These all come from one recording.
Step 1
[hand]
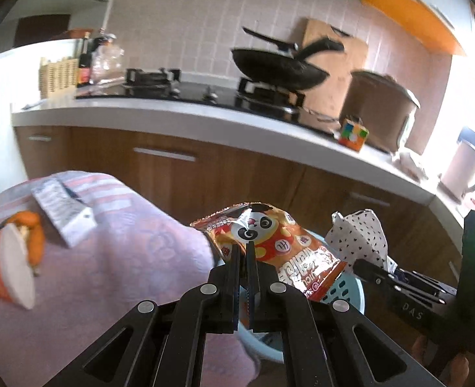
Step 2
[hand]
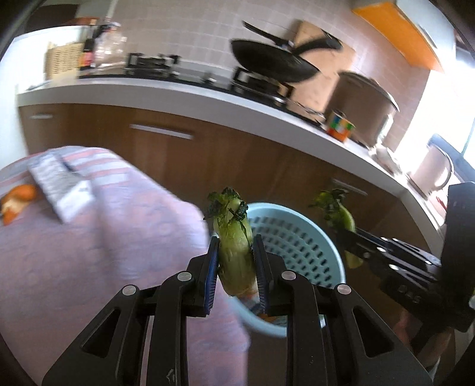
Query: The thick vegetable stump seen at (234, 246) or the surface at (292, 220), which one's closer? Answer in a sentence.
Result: Looking at the surface at (292, 220) and the thick vegetable stump seen at (234, 246), the camera sits closer to the thick vegetable stump seen at (234, 246).
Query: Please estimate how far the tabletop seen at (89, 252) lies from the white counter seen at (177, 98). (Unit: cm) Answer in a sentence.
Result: The distance separating the tabletop seen at (89, 252) and the white counter seen at (177, 98) is roughly 30 cm.
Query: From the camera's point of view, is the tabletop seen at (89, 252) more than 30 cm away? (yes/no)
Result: no
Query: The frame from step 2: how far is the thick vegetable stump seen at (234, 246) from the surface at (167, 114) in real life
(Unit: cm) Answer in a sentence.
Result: As the crow flies, the surface at (167, 114) to the thick vegetable stump seen at (234, 246) is 33 cm.
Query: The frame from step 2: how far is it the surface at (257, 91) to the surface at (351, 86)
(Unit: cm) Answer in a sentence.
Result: The surface at (257, 91) and the surface at (351, 86) sit about 34 cm from each other.
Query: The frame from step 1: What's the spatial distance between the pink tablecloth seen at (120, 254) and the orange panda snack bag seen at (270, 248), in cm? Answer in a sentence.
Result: The segment joining the pink tablecloth seen at (120, 254) and the orange panda snack bag seen at (270, 248) has a length of 19 cm.
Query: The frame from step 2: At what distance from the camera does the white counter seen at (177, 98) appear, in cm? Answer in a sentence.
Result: Relative to the camera, the white counter seen at (177, 98) sits at a depth of 30 cm.
